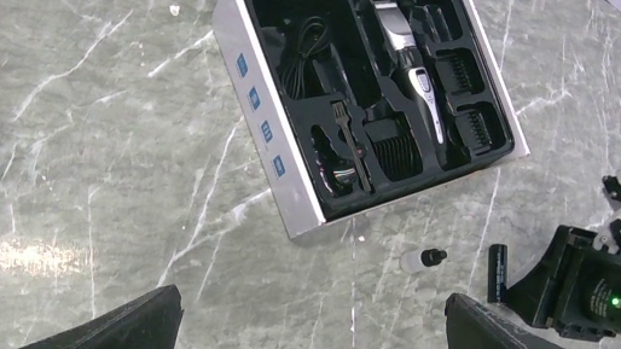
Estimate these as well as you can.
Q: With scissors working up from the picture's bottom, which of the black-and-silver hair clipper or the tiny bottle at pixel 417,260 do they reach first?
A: The tiny bottle.
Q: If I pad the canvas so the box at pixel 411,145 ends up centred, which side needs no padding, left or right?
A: Left.
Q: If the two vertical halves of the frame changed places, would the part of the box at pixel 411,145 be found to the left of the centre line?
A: Yes.
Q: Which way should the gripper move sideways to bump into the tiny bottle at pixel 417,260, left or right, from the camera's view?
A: Right.
